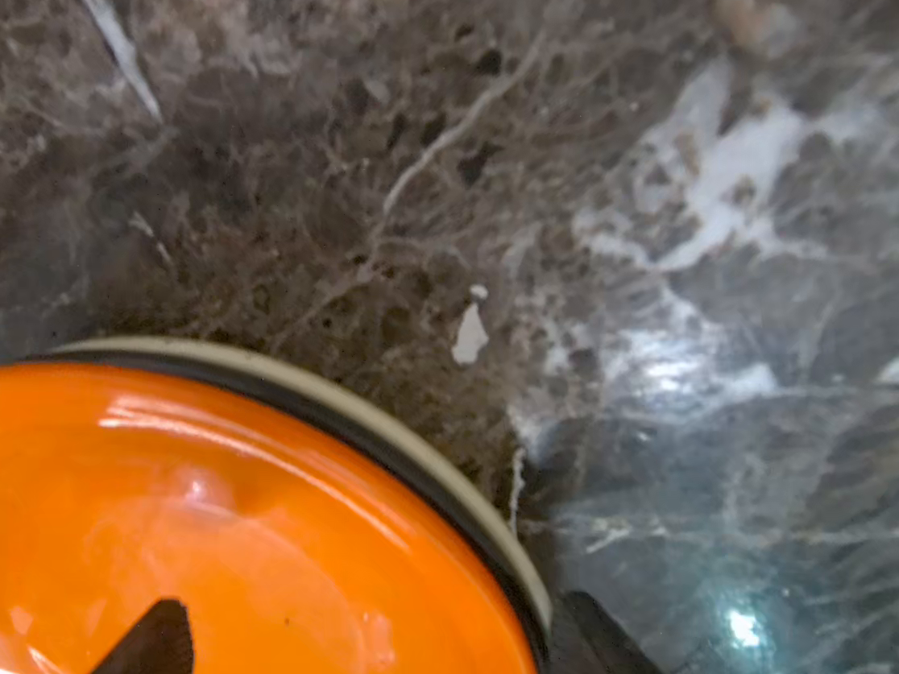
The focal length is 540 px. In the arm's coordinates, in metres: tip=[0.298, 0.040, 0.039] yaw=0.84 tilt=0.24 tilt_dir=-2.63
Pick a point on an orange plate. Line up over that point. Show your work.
Orange plate: at (102, 549)
Where the gripper would land: (396, 509)
Error right in the picture ≈ -0.063 m
Error up in the picture ≈ -0.007 m
Picture right, in the arm's axes = (cos(yaw), sin(yaw)) = (cos(0.84), sin(0.84)) = (0.667, 0.745)
Picture up, in the arm's axes = (-sin(yaw), cos(yaw)) = (-0.745, 0.667)
Move = error right * picture right + error up * picture up = -0.063 * (0.667, 0.745) + (-0.007) * (-0.745, 0.667) = (-0.037, -0.052) m
Goal = tip + move = (0.298, 0.040) + (-0.037, -0.052) = (0.261, -0.012) m
Distance to move = sqrt((-0.037)^2 + (-0.052)^2) = 0.064 m
Lined up to begin with (within 0.02 m)? 0.064 >= 0.02, so no
